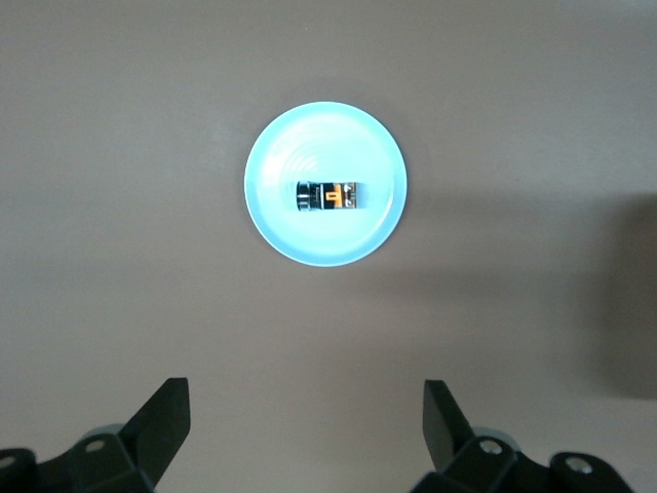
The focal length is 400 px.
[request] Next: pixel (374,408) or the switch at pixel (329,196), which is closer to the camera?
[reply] the switch at pixel (329,196)
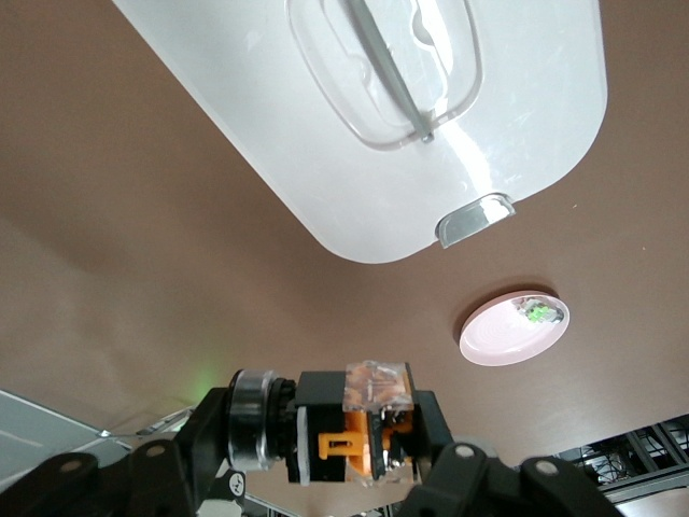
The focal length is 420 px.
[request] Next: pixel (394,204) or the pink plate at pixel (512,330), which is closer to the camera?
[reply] pixel (394,204)
